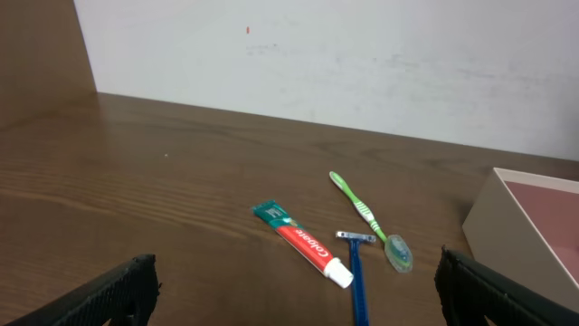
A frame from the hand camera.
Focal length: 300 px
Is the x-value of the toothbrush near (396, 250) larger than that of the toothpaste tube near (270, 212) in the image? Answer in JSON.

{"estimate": "yes"}

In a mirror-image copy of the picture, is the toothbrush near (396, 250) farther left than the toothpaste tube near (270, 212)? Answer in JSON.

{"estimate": "yes"}

